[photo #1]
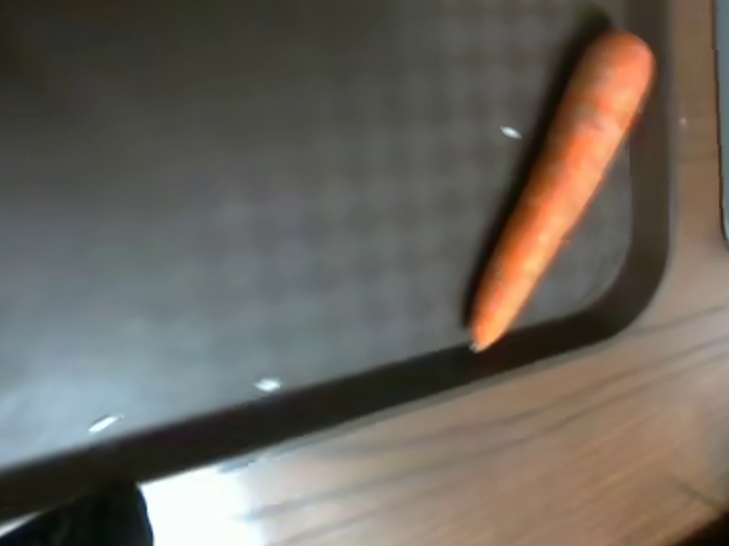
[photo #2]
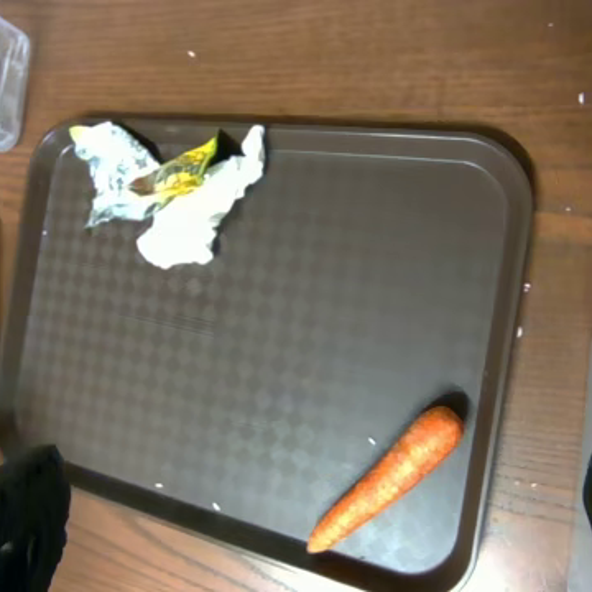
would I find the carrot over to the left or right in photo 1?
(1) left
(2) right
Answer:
(2) right
